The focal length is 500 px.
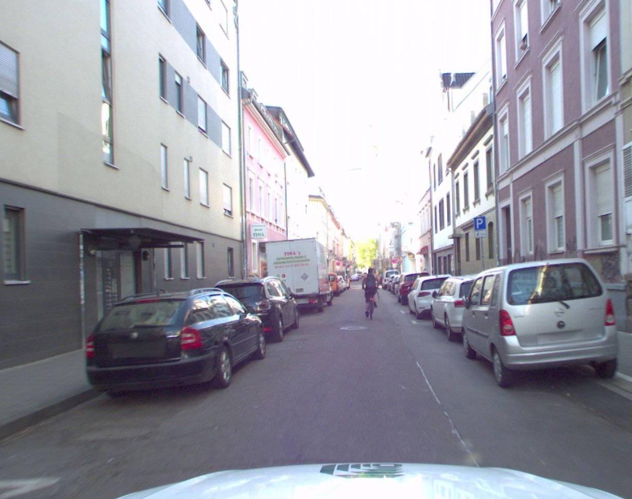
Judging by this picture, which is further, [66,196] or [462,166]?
[462,166]

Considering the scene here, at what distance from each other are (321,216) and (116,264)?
58.4 metres

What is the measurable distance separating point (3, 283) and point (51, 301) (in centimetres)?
136

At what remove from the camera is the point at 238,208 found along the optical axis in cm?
2560

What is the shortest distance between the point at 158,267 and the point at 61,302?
16.4ft

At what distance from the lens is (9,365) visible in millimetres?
9186

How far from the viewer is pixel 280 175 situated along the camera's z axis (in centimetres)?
3867

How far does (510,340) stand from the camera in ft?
20.8

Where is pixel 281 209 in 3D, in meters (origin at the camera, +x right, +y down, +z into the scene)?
(-2.45, -2.91, 38.66)

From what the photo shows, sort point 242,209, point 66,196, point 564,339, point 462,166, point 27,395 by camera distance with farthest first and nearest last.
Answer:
point 462,166 > point 242,209 > point 66,196 > point 27,395 > point 564,339

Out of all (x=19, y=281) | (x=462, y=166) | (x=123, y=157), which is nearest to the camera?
(x=19, y=281)

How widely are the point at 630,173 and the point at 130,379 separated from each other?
32.7 feet

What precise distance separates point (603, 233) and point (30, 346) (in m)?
12.8

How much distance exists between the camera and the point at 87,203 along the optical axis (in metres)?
11.9

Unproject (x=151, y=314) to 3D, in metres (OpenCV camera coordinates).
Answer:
(-2.22, 0.89, 7.02)

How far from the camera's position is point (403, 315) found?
17.9 m

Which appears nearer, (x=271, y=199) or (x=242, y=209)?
(x=242, y=209)

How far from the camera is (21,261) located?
9798mm

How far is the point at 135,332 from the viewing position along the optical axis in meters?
6.56

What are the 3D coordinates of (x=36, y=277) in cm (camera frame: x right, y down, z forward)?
(-531, 56, 1008)

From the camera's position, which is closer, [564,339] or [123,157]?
[564,339]

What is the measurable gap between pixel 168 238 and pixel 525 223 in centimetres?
1192

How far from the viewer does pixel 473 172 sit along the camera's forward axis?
2546cm
